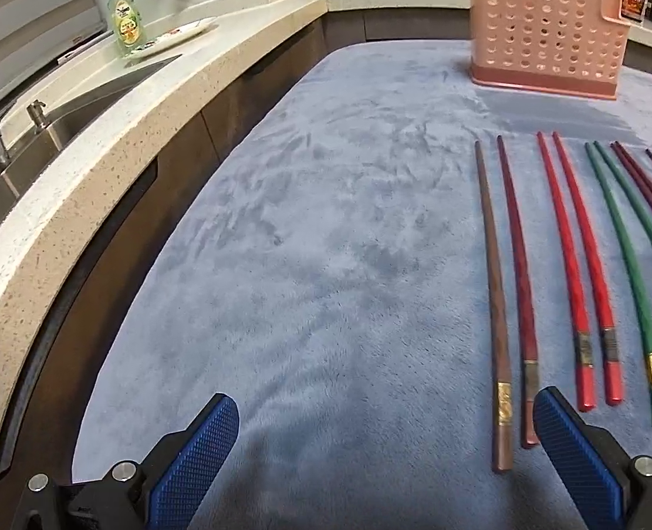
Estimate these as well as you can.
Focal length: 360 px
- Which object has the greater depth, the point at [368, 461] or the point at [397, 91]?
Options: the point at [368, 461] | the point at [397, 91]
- the point at [397, 91]
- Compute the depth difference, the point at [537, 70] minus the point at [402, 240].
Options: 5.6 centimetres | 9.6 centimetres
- 9.6 centimetres
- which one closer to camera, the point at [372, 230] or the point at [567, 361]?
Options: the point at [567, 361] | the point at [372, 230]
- the point at [567, 361]
